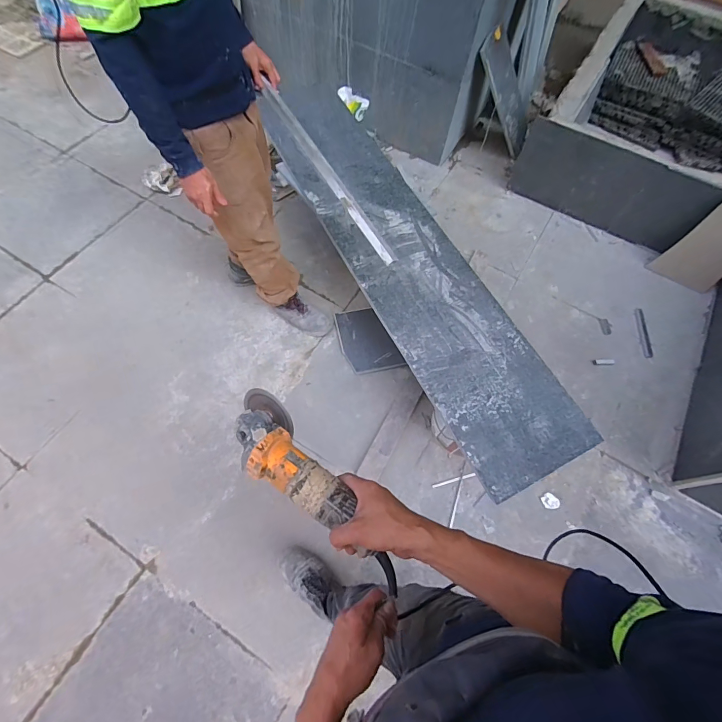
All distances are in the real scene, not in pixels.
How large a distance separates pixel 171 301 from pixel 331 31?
1.669 meters

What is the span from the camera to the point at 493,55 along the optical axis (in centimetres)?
189.9

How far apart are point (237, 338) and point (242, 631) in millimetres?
1095

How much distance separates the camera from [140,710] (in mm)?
1119

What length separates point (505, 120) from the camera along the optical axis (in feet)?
7.165

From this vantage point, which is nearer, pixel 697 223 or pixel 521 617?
pixel 521 617

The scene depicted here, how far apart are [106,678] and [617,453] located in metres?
1.945

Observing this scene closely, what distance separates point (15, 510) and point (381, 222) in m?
1.724

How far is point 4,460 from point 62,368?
15.42 inches

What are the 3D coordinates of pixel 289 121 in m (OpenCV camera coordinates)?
(-0.212, -0.707, 1.113)

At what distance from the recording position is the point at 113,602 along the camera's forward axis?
1239 millimetres

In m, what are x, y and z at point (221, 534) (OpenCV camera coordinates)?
(-0.489, 0.609, 1.327)

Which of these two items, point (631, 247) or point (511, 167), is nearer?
point (631, 247)

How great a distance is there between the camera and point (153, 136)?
89.0 centimetres

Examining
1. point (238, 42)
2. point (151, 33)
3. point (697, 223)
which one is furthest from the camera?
point (697, 223)

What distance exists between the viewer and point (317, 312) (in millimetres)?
1656

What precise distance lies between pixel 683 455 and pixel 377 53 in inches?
92.71

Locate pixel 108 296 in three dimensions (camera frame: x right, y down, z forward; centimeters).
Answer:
(-120.0, -30.4, 179.2)

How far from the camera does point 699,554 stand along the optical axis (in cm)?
135.6

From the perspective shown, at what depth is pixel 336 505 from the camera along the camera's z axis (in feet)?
1.637

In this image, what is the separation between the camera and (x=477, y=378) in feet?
4.039

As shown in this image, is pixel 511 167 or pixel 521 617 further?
pixel 511 167

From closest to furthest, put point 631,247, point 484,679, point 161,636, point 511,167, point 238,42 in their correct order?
point 484,679, point 238,42, point 161,636, point 631,247, point 511,167
